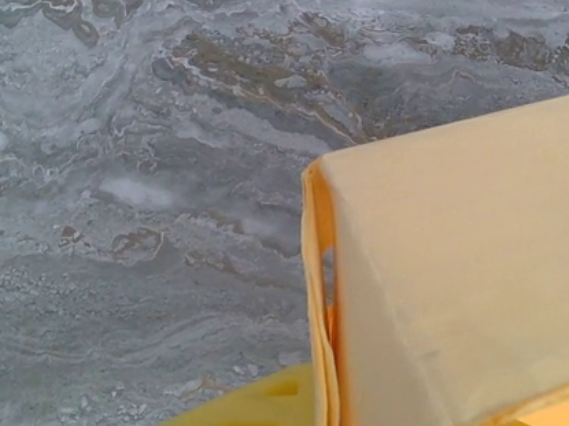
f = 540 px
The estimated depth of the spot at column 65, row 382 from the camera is 22.0 cm.
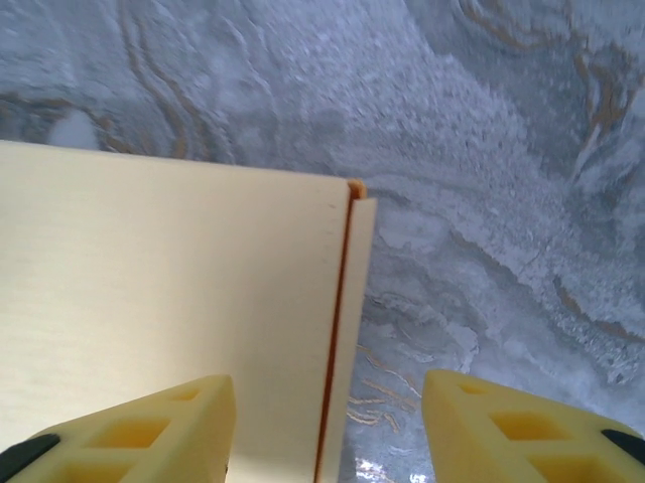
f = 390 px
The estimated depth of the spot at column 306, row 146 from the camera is 14.7 cm.
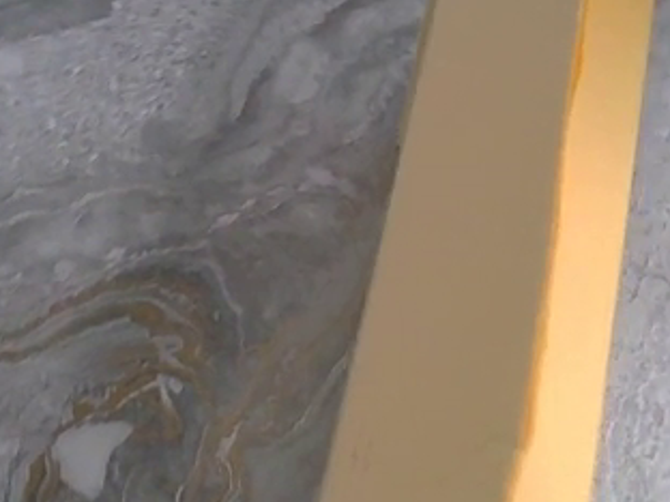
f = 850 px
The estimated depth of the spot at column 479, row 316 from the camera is 11.1 cm.
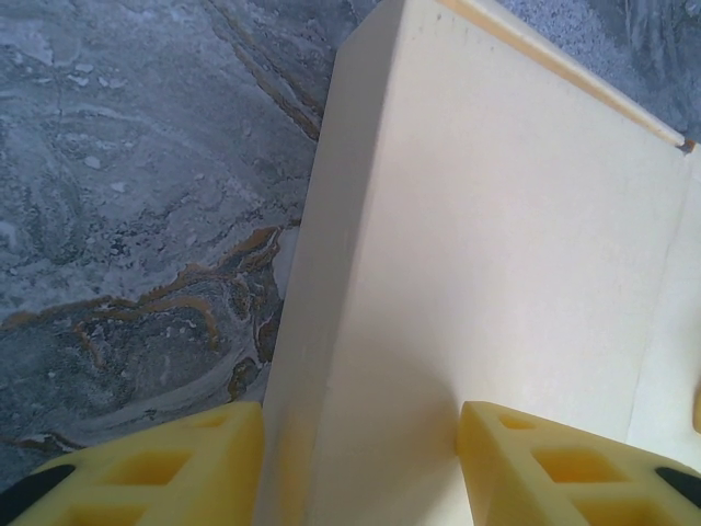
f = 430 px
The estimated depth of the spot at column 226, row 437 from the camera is 7.3 cm.
